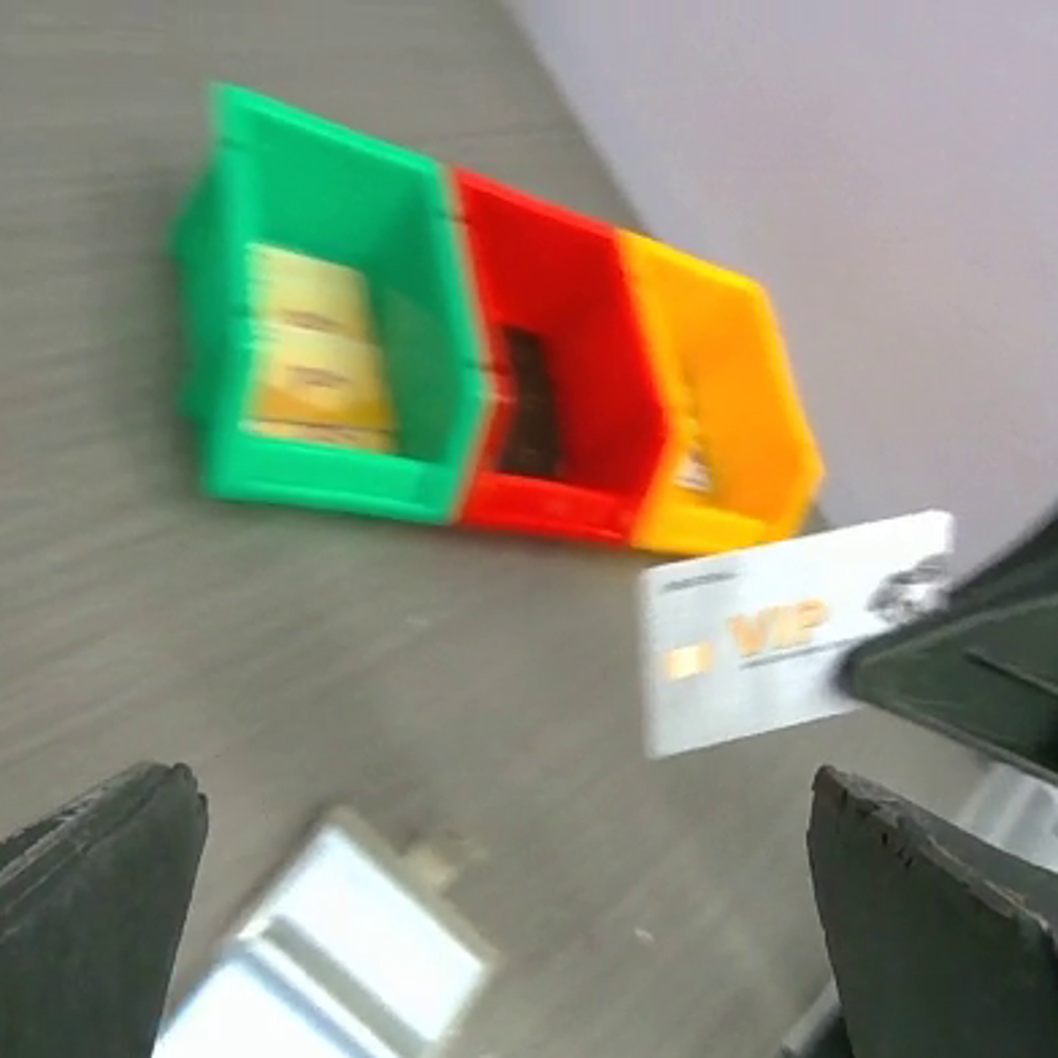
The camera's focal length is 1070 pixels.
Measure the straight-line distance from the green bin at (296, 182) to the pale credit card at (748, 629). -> 37.3 cm.
